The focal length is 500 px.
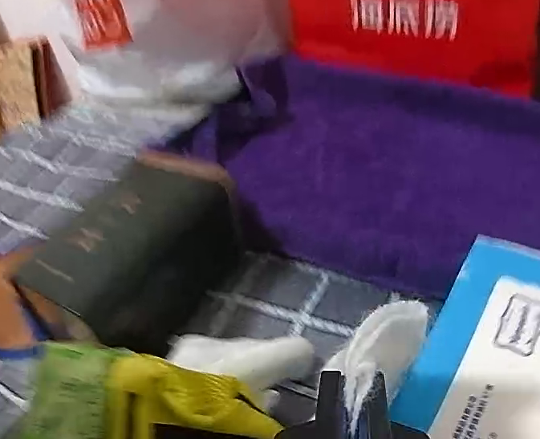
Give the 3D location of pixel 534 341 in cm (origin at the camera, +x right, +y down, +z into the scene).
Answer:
(9.9, 4.6, 16.3)

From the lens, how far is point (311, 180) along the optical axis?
1.169ft

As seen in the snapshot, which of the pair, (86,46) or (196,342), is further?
(86,46)

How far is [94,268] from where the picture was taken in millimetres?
229

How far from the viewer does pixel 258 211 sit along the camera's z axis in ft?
0.947

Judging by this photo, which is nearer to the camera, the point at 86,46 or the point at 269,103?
the point at 269,103

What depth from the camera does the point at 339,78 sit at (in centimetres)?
43.3

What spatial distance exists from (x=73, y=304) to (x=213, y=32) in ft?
1.025

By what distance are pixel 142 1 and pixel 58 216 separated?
0.197m

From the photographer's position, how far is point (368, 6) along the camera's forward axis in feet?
1.292

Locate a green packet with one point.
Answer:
(59, 412)

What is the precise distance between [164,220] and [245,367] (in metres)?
0.090

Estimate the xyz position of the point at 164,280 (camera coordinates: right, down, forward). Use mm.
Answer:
(-54, 30, 248)

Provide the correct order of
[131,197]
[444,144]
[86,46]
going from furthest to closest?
[86,46] → [444,144] → [131,197]

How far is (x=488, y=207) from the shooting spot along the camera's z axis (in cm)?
30.7

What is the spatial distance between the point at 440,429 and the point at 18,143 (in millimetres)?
502

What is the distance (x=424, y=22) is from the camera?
376 millimetres

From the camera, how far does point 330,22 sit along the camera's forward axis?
16.71 inches
